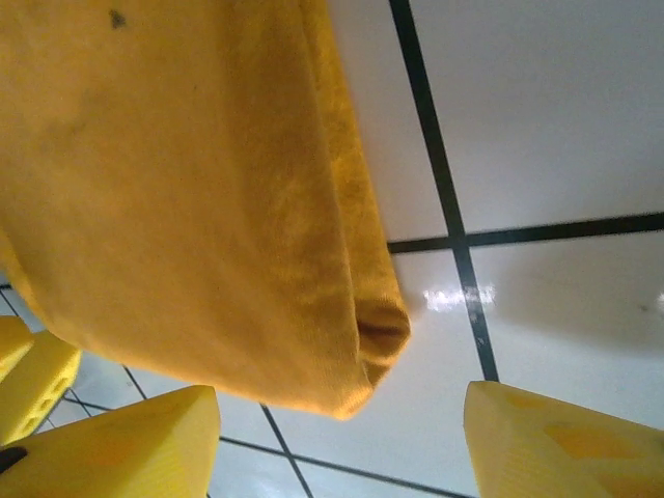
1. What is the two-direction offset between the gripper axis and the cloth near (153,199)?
It's 5.7 centimeters to the left and 3.1 centimeters up in the gripper's frame.
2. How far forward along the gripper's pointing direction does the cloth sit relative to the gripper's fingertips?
About 5.1 centimeters, forward only.
